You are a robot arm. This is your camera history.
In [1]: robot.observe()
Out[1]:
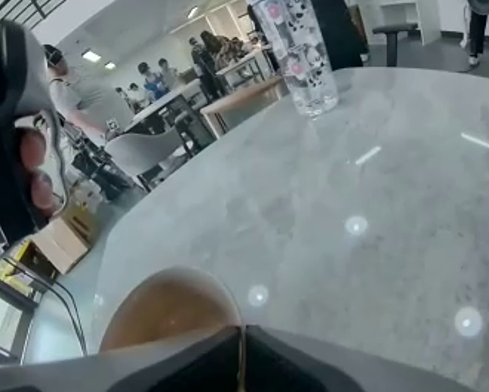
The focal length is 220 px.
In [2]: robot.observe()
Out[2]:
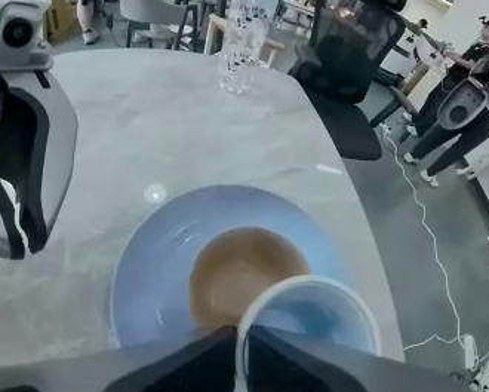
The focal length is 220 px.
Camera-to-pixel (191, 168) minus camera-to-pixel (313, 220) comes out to 4.7 cm.
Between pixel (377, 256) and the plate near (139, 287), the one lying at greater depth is pixel (377, 256).
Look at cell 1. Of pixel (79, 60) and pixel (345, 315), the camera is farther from pixel (79, 60).
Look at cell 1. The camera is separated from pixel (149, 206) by 39.4 cm.
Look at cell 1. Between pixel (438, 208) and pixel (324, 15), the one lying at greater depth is pixel (324, 15).
